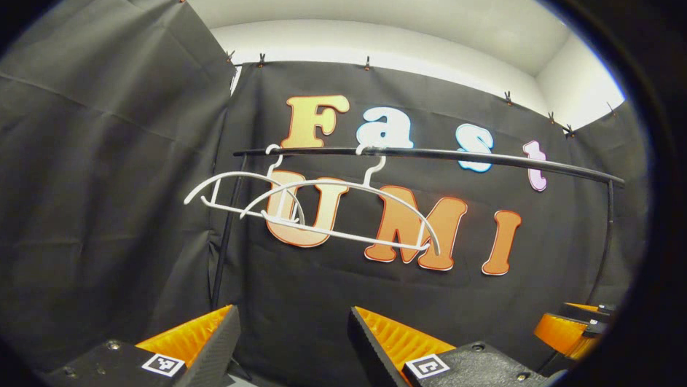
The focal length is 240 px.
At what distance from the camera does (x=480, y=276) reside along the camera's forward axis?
74.2 centimetres

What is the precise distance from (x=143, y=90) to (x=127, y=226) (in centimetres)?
45.3

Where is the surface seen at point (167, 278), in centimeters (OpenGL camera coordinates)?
(-60.0, -34.3, -59.1)

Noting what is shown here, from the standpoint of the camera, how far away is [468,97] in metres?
0.912

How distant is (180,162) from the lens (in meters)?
0.666

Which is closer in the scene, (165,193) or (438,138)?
(165,193)

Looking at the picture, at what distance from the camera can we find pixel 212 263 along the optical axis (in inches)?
32.52

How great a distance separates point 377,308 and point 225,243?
63.9cm

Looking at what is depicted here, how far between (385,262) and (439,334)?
1.417 feet

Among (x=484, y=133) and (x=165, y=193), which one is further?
(x=484, y=133)

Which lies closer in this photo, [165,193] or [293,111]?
[165,193]

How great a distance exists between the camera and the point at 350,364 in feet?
2.289

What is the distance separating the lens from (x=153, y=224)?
53.9cm

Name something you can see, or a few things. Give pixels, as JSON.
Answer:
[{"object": "black rail", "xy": [452, 154]}]

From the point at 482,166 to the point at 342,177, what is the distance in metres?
0.583

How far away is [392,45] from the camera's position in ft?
4.104

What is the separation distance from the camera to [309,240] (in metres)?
0.834

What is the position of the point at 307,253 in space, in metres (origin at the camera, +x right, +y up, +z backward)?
(-0.129, -0.250, -0.824)
